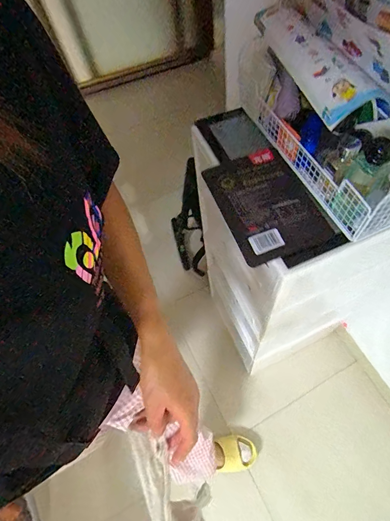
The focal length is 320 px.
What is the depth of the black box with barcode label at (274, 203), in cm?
55.5
